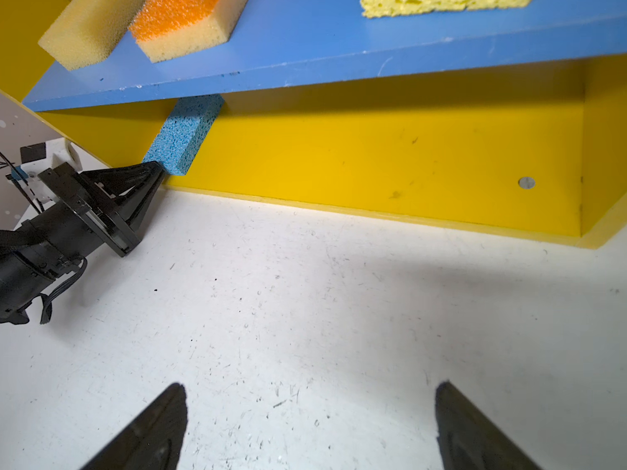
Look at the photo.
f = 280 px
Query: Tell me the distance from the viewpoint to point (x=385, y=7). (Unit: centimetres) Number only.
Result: 12.0
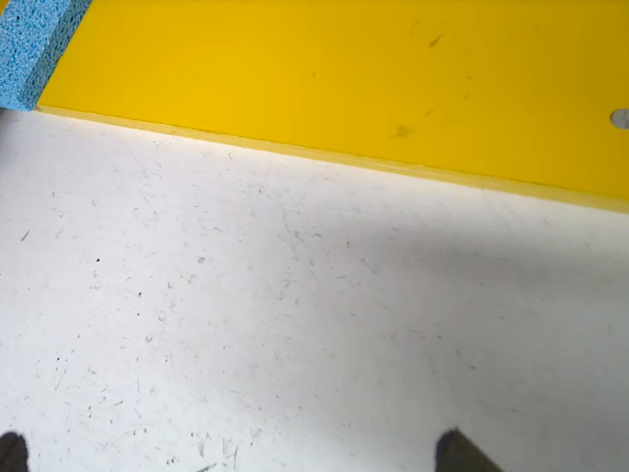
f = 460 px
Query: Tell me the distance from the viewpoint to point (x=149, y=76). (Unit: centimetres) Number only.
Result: 29.5
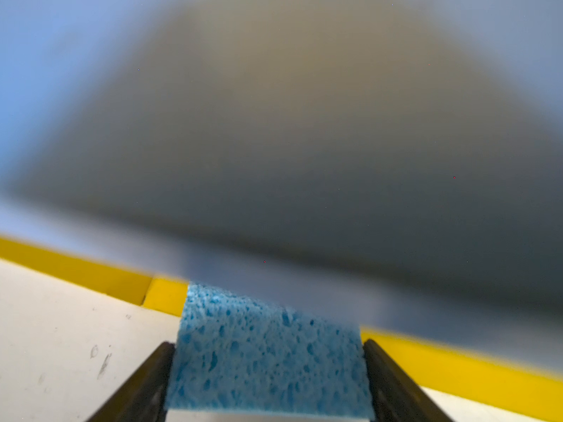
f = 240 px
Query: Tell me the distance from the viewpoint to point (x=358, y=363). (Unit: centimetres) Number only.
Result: 8.4
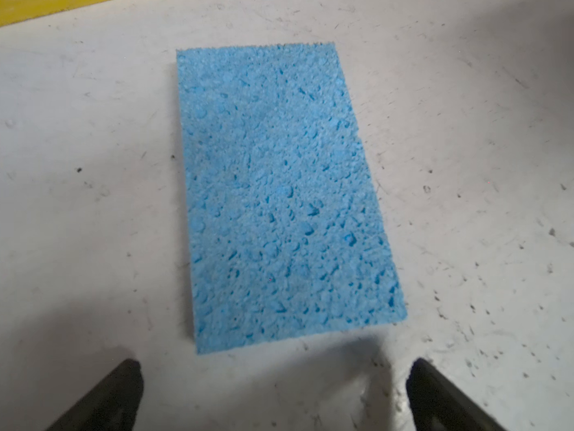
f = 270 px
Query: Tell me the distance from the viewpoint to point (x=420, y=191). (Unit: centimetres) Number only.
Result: 13.0
